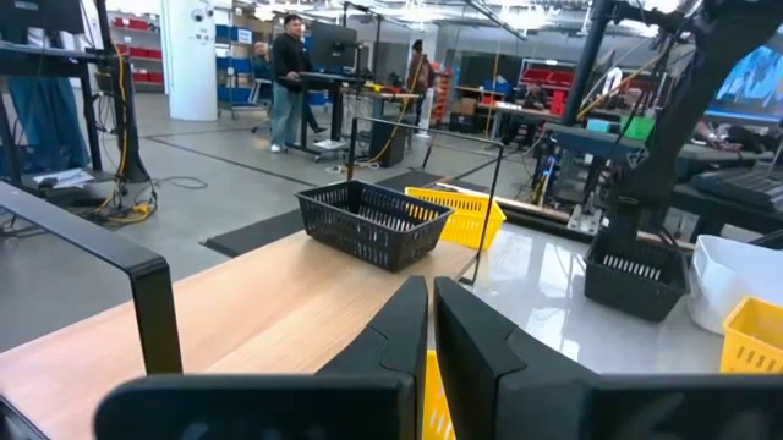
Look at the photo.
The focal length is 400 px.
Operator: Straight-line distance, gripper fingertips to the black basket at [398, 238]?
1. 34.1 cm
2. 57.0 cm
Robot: 1
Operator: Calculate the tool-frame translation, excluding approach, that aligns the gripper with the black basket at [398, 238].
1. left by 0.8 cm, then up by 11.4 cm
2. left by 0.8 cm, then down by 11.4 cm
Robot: 2
